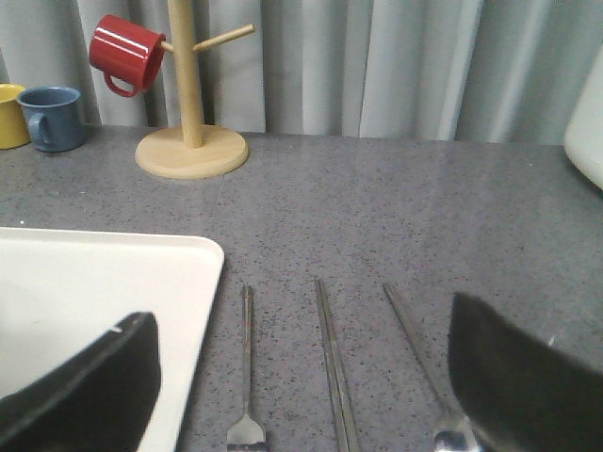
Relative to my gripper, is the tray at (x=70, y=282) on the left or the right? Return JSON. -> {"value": "left"}
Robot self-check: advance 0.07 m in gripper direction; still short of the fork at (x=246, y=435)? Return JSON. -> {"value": true}
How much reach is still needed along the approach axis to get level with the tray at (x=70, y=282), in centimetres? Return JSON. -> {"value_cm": 26.8}
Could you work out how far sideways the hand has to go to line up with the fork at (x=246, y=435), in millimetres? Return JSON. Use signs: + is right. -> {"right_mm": -38}
